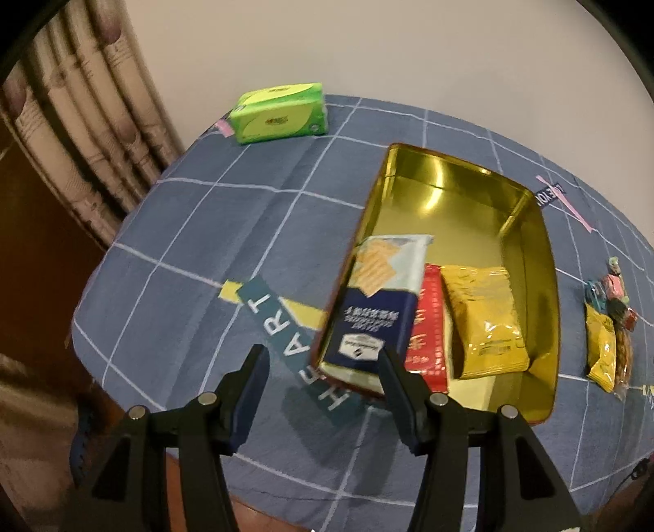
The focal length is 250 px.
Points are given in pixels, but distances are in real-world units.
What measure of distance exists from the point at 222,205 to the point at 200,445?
268 millimetres

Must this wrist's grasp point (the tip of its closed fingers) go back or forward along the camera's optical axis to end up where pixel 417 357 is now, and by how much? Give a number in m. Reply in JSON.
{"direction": "forward", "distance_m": 0.032}

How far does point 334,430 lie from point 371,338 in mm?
73

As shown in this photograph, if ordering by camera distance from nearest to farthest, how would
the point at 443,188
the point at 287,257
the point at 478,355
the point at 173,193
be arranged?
1. the point at 478,355
2. the point at 287,257
3. the point at 443,188
4. the point at 173,193

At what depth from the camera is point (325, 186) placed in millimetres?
264

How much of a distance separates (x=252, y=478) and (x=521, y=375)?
23.4 cm

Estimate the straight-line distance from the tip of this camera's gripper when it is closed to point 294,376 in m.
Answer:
0.061

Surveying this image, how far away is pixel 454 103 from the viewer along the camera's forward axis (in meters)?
0.325

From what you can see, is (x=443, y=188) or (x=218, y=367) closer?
(x=218, y=367)

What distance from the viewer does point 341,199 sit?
0.253 meters

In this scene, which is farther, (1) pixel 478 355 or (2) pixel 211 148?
(2) pixel 211 148

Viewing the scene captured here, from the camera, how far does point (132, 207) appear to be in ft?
1.893

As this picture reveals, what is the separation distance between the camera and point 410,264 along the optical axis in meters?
0.170

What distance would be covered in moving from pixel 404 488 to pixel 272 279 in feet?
0.660

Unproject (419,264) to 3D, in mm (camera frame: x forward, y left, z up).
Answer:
(170, -70, 13)

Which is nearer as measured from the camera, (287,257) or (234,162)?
(287,257)

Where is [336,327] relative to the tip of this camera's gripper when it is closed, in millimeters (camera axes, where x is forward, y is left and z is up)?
(43, -10, 3)

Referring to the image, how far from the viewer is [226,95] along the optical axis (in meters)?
0.458

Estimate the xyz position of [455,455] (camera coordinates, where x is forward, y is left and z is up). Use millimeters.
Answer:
(46, -34, -44)

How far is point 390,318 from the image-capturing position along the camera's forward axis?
158mm

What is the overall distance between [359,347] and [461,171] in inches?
8.41

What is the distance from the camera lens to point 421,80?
0.314 meters

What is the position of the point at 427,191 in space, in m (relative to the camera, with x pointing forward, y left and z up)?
(0.252, -0.118, 0.102)

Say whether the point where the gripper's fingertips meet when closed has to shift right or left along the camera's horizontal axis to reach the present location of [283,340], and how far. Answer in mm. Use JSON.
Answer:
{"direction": "left", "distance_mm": 30}

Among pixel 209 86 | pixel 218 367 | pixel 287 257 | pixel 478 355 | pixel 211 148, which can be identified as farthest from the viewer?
pixel 209 86

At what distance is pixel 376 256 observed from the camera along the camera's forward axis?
187mm

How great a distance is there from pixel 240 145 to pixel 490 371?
414 mm
